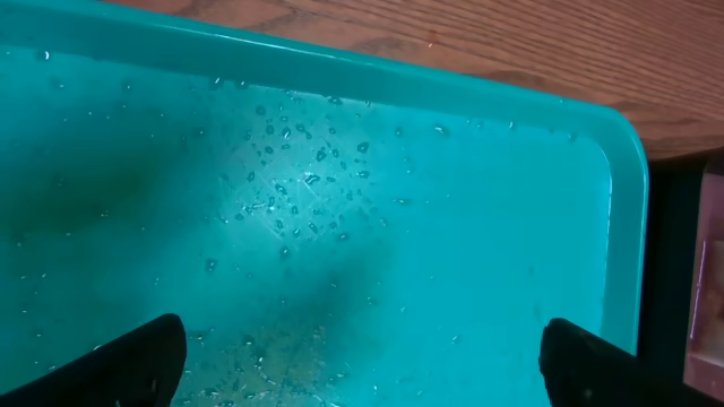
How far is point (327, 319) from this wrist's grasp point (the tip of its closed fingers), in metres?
0.083

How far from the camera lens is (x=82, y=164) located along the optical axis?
13.5cm

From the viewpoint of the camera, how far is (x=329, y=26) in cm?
17.2

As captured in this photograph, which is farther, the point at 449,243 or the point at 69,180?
the point at 449,243

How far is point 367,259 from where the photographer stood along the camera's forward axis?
181 millimetres

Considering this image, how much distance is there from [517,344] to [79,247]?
0.227 meters

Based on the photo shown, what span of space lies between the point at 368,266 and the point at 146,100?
0.119 m

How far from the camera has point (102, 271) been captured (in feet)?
0.456

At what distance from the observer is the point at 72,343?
0.447ft

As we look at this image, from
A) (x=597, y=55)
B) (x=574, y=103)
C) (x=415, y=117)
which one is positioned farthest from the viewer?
(x=597, y=55)

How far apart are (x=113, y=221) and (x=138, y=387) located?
0.279ft

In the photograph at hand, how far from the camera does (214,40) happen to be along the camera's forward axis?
0.140 meters

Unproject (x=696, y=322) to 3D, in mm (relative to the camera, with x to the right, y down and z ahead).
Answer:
(264, 94, 289)

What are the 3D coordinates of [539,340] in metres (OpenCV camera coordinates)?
(0.109, 0.085, 0.227)

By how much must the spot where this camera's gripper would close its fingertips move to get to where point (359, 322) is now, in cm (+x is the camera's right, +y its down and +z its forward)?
(-0.1, 2.4, 8.5)

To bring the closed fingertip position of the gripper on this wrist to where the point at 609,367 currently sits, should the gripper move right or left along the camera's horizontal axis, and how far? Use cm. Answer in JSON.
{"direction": "right", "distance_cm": 4.8}

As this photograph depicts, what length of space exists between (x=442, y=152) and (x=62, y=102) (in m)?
0.165

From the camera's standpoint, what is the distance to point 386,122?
18.2cm

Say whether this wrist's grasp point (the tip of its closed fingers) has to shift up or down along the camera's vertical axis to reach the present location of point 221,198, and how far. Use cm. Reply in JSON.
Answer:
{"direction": "up", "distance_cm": 3.6}

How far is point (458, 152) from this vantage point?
19.9 cm

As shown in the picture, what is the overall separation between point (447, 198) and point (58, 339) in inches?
7.02

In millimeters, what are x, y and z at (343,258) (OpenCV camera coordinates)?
(-10, 26, 176)

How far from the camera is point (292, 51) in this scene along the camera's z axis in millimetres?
151

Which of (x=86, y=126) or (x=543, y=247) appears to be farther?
(x=543, y=247)

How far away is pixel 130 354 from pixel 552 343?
9.5cm

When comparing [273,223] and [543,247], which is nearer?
[273,223]

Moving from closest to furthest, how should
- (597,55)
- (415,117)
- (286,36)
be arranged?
(286,36), (415,117), (597,55)
